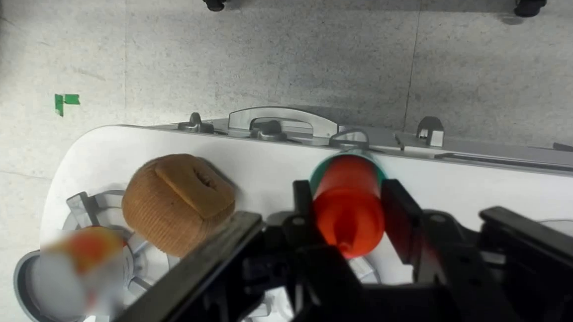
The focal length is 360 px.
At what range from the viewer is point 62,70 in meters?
0.87

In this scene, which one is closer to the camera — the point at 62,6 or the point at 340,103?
the point at 340,103

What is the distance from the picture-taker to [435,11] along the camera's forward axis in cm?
64.7

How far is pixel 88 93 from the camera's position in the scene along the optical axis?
2.821ft

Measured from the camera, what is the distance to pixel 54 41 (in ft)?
2.84

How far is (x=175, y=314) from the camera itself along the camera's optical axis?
3.28 inches

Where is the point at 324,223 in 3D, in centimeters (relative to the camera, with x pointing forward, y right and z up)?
(15.1, 1.6, -2.6)

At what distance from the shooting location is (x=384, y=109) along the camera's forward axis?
68.8 centimetres

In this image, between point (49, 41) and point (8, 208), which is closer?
point (49, 41)

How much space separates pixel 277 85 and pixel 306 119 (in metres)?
0.36

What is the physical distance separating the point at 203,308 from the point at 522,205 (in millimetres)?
246

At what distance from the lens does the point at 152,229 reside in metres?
0.25

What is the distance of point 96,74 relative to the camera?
0.85 m

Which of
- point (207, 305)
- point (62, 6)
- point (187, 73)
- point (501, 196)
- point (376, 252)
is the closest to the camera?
point (207, 305)

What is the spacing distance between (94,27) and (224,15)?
0.32 meters

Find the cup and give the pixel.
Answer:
[319,171]

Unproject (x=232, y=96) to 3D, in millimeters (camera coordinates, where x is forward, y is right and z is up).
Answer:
(765, -114, 135)

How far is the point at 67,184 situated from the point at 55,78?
66.8 centimetres
